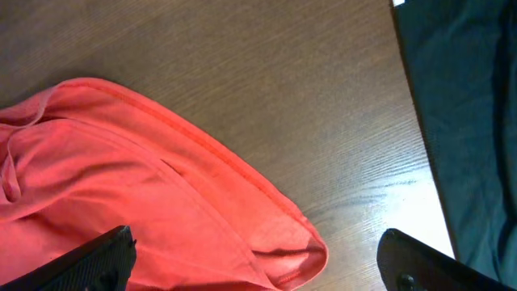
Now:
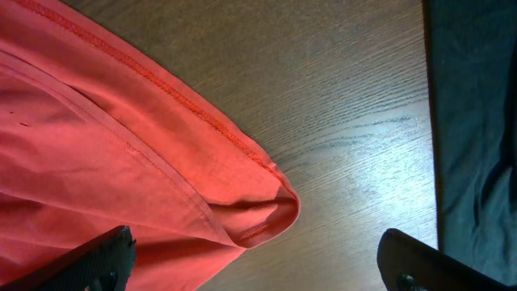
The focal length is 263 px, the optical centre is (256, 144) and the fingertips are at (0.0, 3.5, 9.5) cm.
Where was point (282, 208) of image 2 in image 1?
[312, 256]
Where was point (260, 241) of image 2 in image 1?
[295, 285]
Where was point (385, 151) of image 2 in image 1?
[399, 208]
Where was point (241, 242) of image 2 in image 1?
[278, 285]
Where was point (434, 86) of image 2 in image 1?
[431, 156]
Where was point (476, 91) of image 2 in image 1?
[469, 160]
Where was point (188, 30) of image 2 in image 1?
[243, 120]
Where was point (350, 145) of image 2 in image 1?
[368, 203]
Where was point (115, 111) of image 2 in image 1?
[187, 175]
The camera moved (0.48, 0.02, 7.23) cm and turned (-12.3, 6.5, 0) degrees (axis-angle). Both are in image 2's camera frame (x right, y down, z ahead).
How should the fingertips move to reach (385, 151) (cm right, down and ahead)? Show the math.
Same point in image 1: (399, 208)
Lens distortion: small
With the camera's turn undone = (399, 208) rotated by (12.3, -6.5, 0) degrees = (359, 149)
Disparity in x = 359 - 385 = -26 px
Pixels from centre = 359 - 256 = 103 px
Depth = (focal length · move right - pixels from centre · move ahead) / disparity = (263 · 0.48 - 103 · 7.23) / (-26) = (126.24 - 744.69) / (-26) = -618.45 / (-26) = 23.8 cm
Right of the camera = (x - centre x) · depth / focal length = (385 - 256) · 23.8 / 263 = 11.7 cm
Down from the camera = (y - centre y) · depth / focal length = (151 - 144) · 23.8 / 263 = 0.6 cm
From the fingertips = (right, down, depth) - fingertips = (11.7, 0.6, 23.8) - (0.0, 3.5, 9.5) = (11.7, -2.9, 14.3) cm
If I closed now, would that point be between the fingertips? no
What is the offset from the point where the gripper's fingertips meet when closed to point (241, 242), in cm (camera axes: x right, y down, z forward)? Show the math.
Same point in image 1: (278, 285)
Lens distortion: small, but the point shifts too little to triangulate reliably
Depth by eye ≈ 25.4 cm
Right of the camera = (x - centre x) · depth / focal length = (241 - 256) · 25.4 / 263 = -1.4 cm
Down from the camera = (y - centre y) · depth / focal length = (242 - 144) · 25.4 / 263 = 9.5 cm
From the fingertips = (right, down, depth) - fingertips = (-1.4, 9.5, 25.4) - (0.0, 3.5, 9.5) = (-1.4, 6.0, 15.9) cm
If I closed now, would that point be between the fingertips? no
